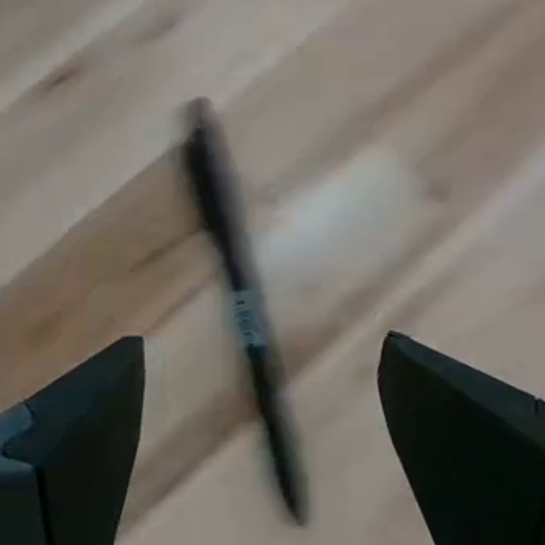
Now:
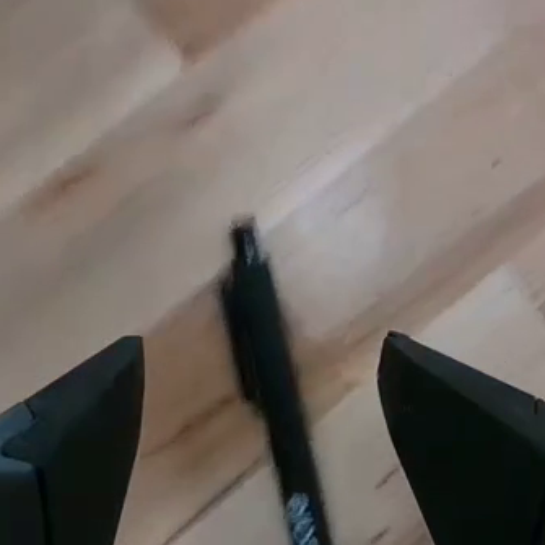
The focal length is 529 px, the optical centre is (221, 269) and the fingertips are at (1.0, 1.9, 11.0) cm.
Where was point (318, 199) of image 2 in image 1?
[253, 86]
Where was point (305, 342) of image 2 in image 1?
[249, 187]
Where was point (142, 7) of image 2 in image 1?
out of view
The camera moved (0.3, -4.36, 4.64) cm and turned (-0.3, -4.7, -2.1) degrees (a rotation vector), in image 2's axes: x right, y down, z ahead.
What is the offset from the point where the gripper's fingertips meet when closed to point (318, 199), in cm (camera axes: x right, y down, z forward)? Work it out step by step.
Match in image 1: (253, 86)
Lens distortion: small
Without the rotation = (253, 86) rotated by (0.3, 4.7, 2.1) degrees = (304, 83)
Parallax in y = 83 − 199 = -116 px
Pixels from centre = 83 − 269 = -186 px
Depth = (focal length × move down − pixels from centre × move ahead) ÷ parallax = (529 × (-4.36) − (-186) × 4.64) ÷ (-116) = (-2306.44 − (-863.04)) ÷ (-116) = -1443.4 ÷ (-116) = 12.4 cm
Right of the camera = (x − centre x) × depth ÷ focal length = (318 − 221) × 12.4 ÷ 529 = 2.3 cm
Down from the camera = (y − centre y) × depth ÷ focal length = (199 − 269) × 12.4 ÷ 529 = -1.6 cm
Offset = (right, down, depth) − fingertips = (2.3, -1.6, 12.4) − (1.0, 1.9, 11.0) = (1.3, -3.5, 1.4) cm
Would the fingertips close on that exact spot? no
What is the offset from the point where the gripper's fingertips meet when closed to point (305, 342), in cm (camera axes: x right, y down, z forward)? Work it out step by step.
Match in image 1: (249, 187)
Lens distortion: small
Without the rotation = (249, 187) rotated by (0.3, 4.7, 2.1) degrees = (296, 185)
Parallax in y = 185 − 342 = -157 px
Pixels from centre = 185 − 269 = -84 px
Depth = (focal length × move down − pixels from centre × move ahead) ÷ parallax = (529 × (-4.36) − (-84) × 4.64) ÷ (-157) = (-2306.44 − (-389.76)) ÷ (-157) = -1916.68 ÷ (-157) = 12.2 cm
Right of the camera = (x − centre x) × depth ÷ focal length = (305 − 221) × 12.2 ÷ 529 = 1.9 cm
Down from the camera = (y − centre y) × depth ÷ focal length = (342 − 269) × 12.2 ÷ 529 = 1.7 cm
Offset = (right, down, depth) − fingertips = (1.9, 1.7, 12.2) − (1.0, 1.9, 11.0) = (0.9, -0.2, 1.2) cm
Would the fingertips close on that exact spot? maybe
